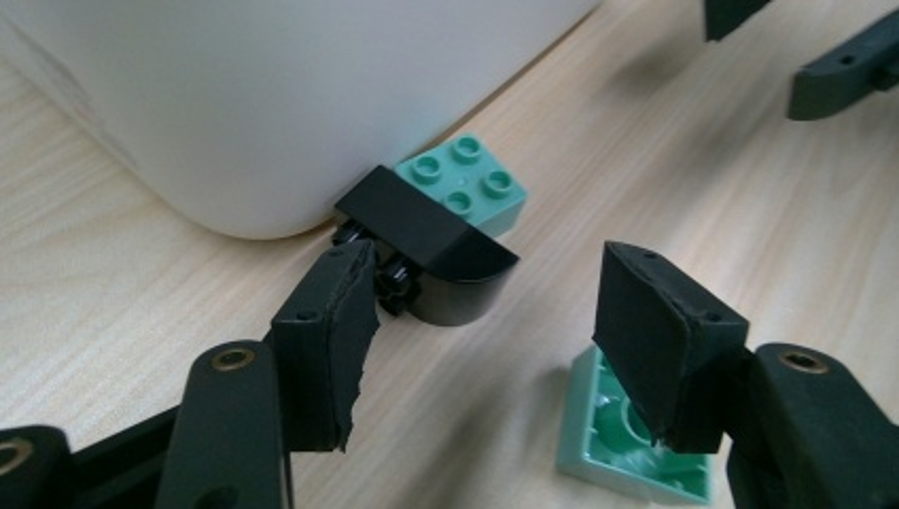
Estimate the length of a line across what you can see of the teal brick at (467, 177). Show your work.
Actual span ≈ 3.4 cm
Edge pixels: (427, 150), (517, 210)
Apparent span = √((517 - 427)² + (210 - 150)²) = 108 px
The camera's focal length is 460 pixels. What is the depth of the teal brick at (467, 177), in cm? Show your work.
Depth = focal length × actual span / apparent span = 460 × 3.4 / 108 = 14.5 cm
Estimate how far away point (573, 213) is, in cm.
17.0
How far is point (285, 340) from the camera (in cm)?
7.1
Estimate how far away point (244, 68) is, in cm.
8.1
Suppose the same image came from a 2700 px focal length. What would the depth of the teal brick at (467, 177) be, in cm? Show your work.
Depth = focal length × actual span / apparent span = 2700 × 3.4 / 108 = 85.0 cm
